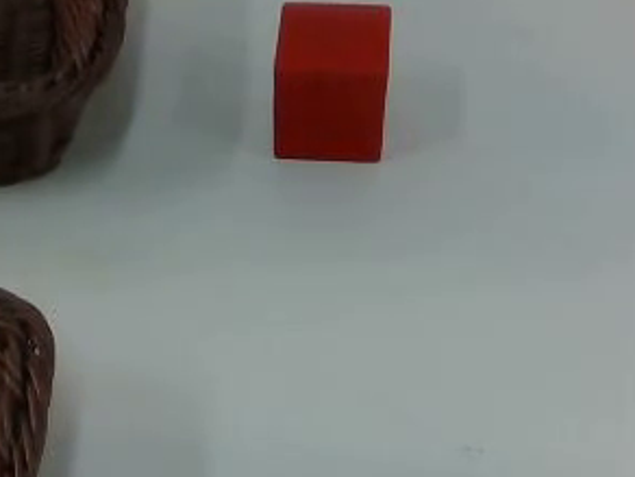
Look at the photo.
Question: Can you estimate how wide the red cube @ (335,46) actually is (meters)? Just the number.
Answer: 0.05

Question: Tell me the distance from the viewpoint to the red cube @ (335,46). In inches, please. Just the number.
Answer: 22

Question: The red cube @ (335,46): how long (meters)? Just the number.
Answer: 0.07

